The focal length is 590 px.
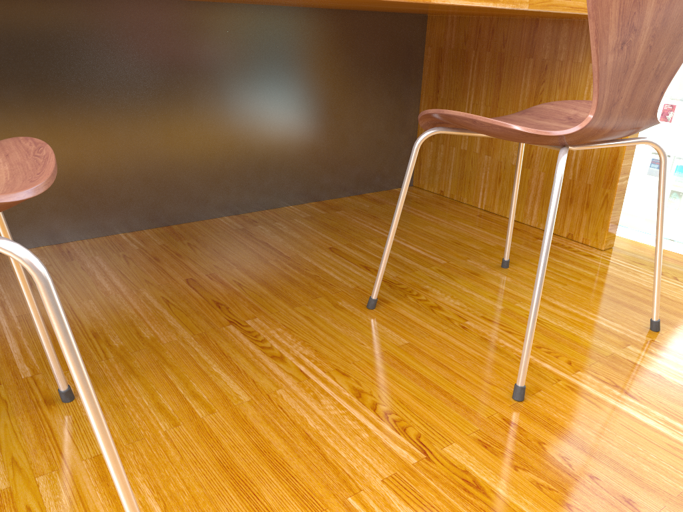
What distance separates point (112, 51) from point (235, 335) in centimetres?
76

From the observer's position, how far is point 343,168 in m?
1.86

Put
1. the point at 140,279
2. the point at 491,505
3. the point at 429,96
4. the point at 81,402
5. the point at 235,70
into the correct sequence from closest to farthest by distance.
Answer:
the point at 491,505
the point at 81,402
the point at 140,279
the point at 235,70
the point at 429,96

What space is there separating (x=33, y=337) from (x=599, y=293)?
44.2 inches

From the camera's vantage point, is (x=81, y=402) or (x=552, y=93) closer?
(x=81, y=402)

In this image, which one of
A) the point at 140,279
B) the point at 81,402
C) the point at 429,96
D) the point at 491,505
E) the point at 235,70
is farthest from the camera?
the point at 429,96

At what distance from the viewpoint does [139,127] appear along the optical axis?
145cm

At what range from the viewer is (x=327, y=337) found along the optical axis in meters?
1.06

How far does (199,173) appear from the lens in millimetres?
1579

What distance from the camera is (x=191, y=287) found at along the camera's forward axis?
4.03 feet

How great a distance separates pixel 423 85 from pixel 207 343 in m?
1.26

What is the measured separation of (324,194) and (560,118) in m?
0.87

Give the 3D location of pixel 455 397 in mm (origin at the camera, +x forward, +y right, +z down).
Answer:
(903, 174, 215)

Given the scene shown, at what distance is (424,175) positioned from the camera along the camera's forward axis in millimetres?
2013

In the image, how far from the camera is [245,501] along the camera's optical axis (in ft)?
2.27

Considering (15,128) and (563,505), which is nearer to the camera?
(563,505)

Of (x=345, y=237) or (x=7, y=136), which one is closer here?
(x=7, y=136)

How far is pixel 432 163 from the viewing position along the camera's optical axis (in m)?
1.97

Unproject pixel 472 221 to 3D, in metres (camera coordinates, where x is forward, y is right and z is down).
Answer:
(1.73, 0.38, -0.10)

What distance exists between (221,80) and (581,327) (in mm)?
1050

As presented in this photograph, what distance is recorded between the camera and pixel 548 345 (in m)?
1.06

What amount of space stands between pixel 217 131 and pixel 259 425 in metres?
0.96

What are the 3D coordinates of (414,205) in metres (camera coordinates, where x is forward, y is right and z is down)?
(1.85, 0.23, -0.16)
